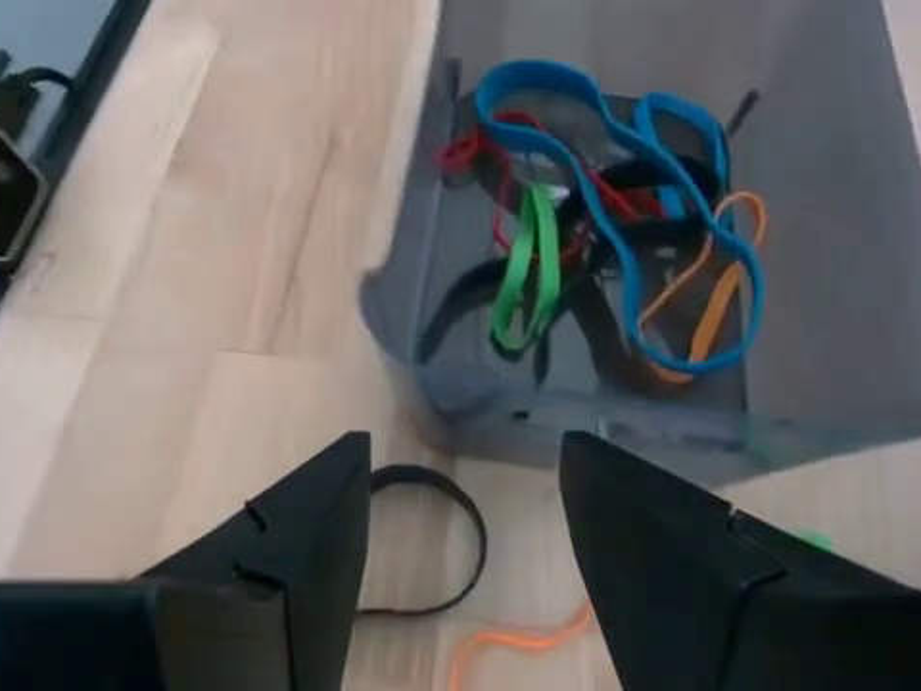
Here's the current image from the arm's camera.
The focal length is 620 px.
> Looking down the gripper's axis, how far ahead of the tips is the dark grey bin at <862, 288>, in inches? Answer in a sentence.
The dark grey bin at <862, 288> lies ahead of the gripper tips, along the gripper axis, by 2.6 inches.
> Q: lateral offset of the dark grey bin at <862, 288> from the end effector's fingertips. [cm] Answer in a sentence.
In the left-right direction, the dark grey bin at <862, 288> is displaced from the claw by 11.4 centimetres right.
